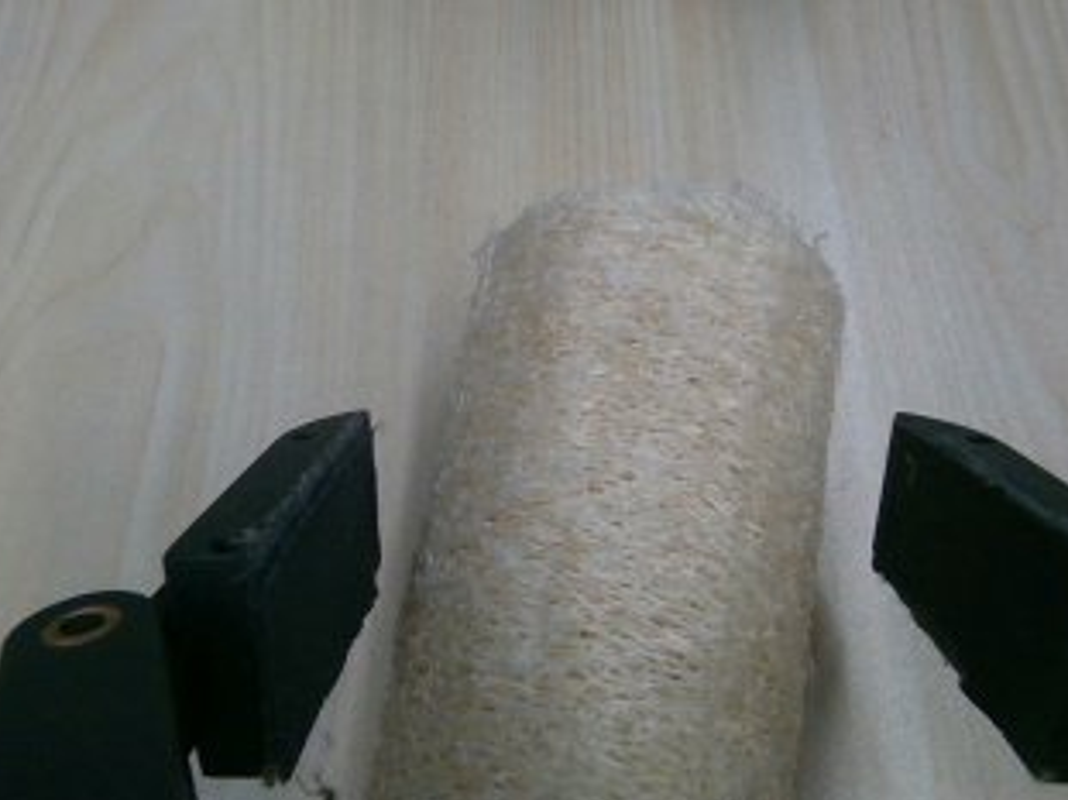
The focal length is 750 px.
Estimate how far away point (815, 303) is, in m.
0.09
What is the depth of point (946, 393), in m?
0.13
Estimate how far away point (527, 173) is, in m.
0.15
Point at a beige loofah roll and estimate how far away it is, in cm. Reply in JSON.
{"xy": [595, 702], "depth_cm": 6.7}
